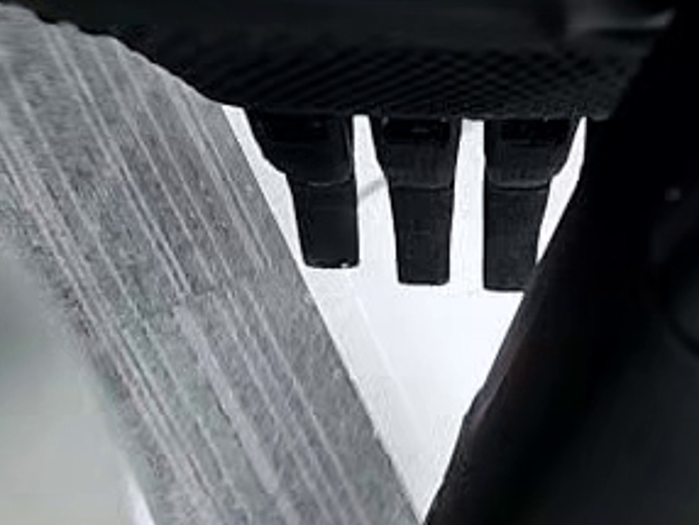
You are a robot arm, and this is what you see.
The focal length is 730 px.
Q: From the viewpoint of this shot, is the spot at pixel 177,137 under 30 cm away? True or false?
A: false
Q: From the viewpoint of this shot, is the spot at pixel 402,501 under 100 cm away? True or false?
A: true
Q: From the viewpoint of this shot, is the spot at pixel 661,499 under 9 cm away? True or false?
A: true
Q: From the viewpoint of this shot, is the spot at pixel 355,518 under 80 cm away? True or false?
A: true
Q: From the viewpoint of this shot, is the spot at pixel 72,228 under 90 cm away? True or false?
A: true
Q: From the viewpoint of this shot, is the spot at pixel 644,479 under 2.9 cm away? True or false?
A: false
